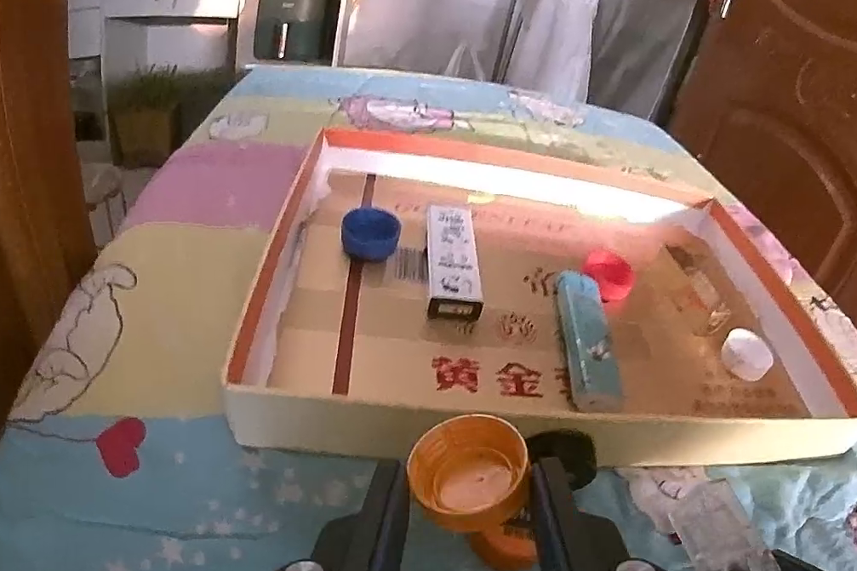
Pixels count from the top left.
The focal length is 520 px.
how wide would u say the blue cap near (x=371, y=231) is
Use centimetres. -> approximately 3.0 centimetres
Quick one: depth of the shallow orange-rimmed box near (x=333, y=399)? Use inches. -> approximately 6.2 inches
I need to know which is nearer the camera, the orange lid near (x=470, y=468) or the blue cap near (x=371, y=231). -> the orange lid
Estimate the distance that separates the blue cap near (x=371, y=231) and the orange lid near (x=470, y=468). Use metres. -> approximately 0.162 metres
